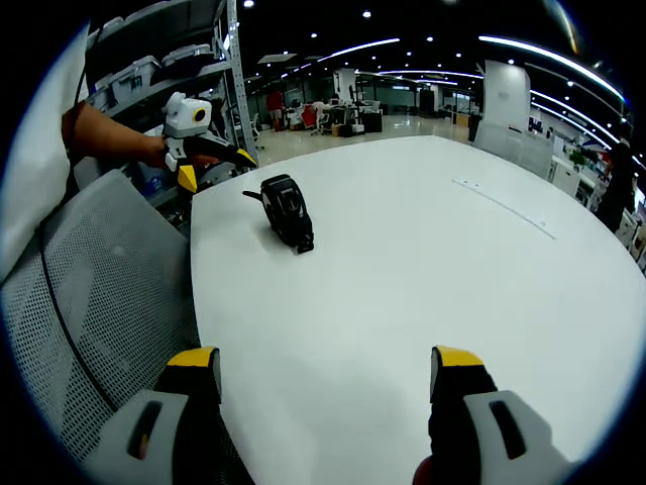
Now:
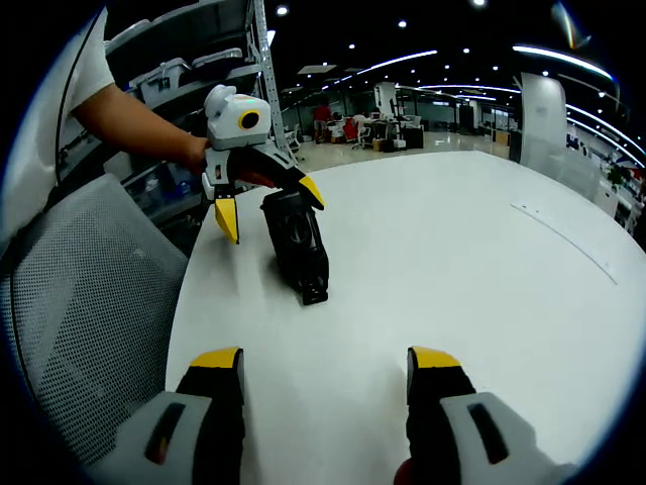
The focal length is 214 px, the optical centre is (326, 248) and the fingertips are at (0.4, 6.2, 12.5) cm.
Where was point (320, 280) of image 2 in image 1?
[308, 236]
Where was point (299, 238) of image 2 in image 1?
[293, 207]
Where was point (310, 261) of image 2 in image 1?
[299, 223]
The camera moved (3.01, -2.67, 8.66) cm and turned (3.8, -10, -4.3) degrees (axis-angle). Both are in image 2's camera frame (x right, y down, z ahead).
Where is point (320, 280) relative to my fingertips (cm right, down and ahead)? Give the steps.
Match in image 1: (308, 236)
Lens distortion: small
With the camera's turn undone = (308, 236) rotated by (-3.8, 10, 4.3) degrees = (346, 250)
Disparity in y = 250 - 280 = -30 px
Pixels from centre = 250 - 248 = 2 px
Depth = (focal length · move down - pixels from centre · move ahead) / disparity = (214 · (-2.67) - 2 · 8.66) / (-30) = (-571.38 - 17.32) / (-30) = -588.7 / (-30) = 19.6 cm
Right of the camera = (x - centre x) · depth / focal length = (320 - 326) · 19.6 / 214 = -0.5 cm
Down from the camera = (y - centre y) · depth / focal length = (280 - 248) · 19.6 / 214 = 2.9 cm
Offset = (right, down, depth) - fingertips = (-0.5, 2.9, 19.6) - (0.4, 6.2, 12.5) = (-0.9, -3.3, 7.1) cm
Is that point where the fingertips would close? no
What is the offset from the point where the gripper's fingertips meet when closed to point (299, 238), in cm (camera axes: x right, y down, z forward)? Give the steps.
Match in image 1: (293, 207)
Lens distortion: small
With the camera's turn undone = (293, 207) rotated by (-3.8, 10, 4.3) degrees = (333, 221)
Disparity in x = 333 - 299 = 34 px
Pixels from centre = 333 - 326 = 7 px
Depth = (focal length · move right - pixels from centre · move ahead) / disparity = (214 · 3.01 - 7 · 8.66) / 34 = (644.14 - 60.62) / 34 = 583.52 / 34 = 17.2 cm
Right of the camera = (x - centre x) · depth / focal length = (299 - 326) · 17.2 / 214 = -2.2 cm
Down from the camera = (y - centre y) · depth / focal length = (238 - 248) · 17.2 / 214 = -0.8 cm
Offset = (right, down, depth) - fingertips = (-2.2, -0.8, 17.2) - (0.4, 6.2, 12.5) = (-2.6, -7.0, 4.7) cm
Is that point where the fingertips would close? no
